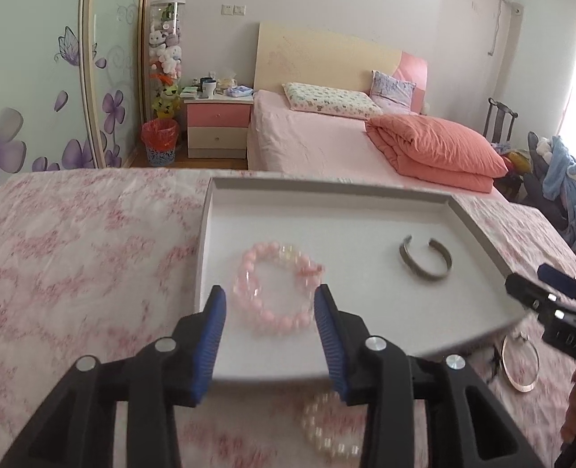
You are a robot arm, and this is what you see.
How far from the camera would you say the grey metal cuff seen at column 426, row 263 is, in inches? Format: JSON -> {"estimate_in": 10.7}
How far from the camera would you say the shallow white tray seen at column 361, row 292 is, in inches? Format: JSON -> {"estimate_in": 9.1}
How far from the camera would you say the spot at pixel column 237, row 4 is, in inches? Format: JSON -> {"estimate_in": 56.7}
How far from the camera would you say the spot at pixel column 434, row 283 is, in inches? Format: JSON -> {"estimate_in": 9.9}
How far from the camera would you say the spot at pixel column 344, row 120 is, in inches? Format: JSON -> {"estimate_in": 63.0}
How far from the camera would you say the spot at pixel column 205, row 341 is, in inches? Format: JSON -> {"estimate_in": 3.1}
